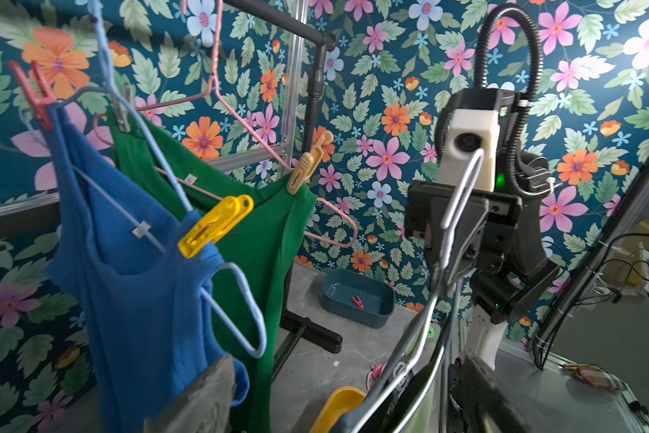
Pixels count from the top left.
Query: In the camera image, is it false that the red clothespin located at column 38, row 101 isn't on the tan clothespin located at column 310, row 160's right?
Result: No.
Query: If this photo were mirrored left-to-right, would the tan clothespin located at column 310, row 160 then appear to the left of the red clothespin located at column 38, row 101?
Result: Yes.
